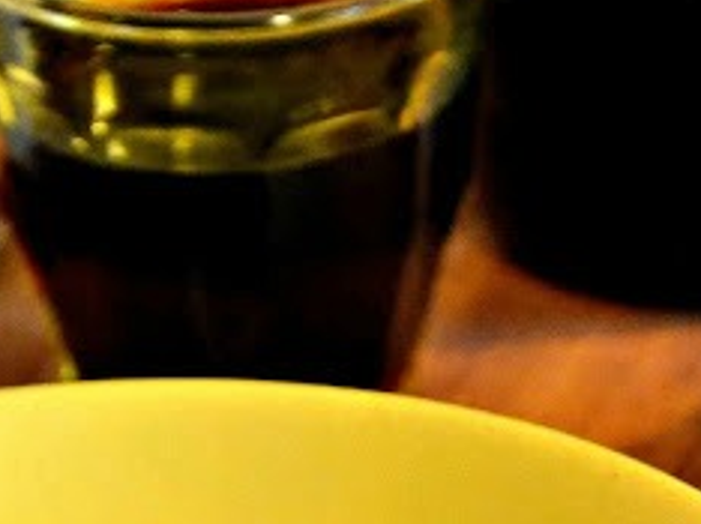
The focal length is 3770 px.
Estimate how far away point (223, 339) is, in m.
0.60
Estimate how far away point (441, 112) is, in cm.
60.5
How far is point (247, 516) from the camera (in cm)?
54.7
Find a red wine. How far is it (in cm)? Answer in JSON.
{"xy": [247, 250], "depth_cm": 59.3}
